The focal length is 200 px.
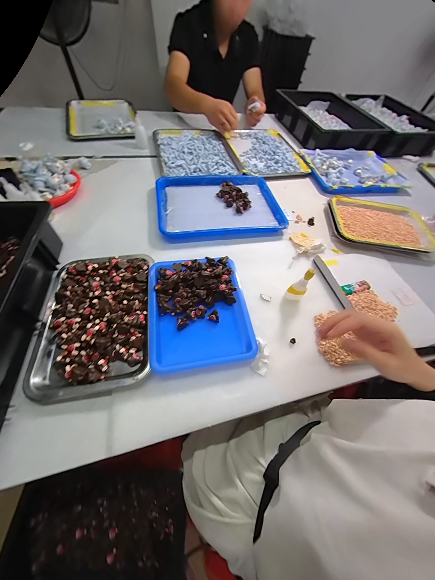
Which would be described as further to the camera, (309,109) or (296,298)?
(309,109)

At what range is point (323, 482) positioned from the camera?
196 mm

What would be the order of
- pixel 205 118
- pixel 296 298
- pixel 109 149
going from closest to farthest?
pixel 296 298
pixel 109 149
pixel 205 118

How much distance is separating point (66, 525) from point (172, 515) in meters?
0.204

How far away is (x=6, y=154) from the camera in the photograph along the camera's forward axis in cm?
60.2

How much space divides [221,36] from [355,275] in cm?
105.3

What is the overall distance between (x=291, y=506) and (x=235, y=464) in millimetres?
158

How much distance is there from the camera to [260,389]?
0.323m

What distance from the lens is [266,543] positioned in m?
0.205

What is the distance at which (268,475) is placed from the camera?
294mm

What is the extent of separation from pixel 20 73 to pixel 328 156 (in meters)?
1.943

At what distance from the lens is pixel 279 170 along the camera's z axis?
696 mm

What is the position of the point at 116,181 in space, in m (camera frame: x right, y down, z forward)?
(-0.289, -0.312, 0.572)

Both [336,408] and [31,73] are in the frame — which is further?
[31,73]

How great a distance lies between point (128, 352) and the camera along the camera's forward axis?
31.2 centimetres

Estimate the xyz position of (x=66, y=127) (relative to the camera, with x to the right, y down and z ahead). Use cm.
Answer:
(-53.7, -57.8, 70.8)

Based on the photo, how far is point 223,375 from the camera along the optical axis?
12.96 inches

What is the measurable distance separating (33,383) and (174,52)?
1220 mm

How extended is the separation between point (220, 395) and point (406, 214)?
0.744m

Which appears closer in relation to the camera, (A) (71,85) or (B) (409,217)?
(B) (409,217)

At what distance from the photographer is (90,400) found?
0.298 metres

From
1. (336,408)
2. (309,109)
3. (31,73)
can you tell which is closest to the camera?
(336,408)

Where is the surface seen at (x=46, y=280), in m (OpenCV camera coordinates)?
(-0.344, -0.019, 0.400)
